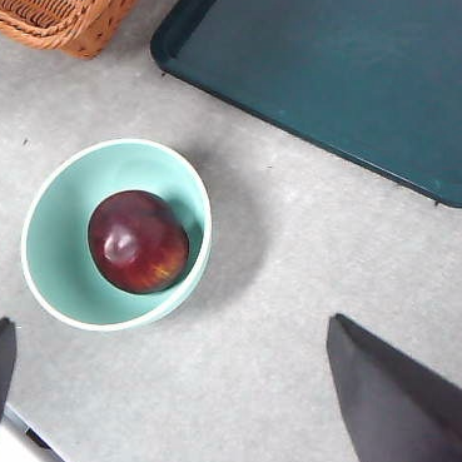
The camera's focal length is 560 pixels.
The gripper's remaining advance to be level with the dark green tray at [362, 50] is 30 centimeters.
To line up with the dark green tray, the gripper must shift right.
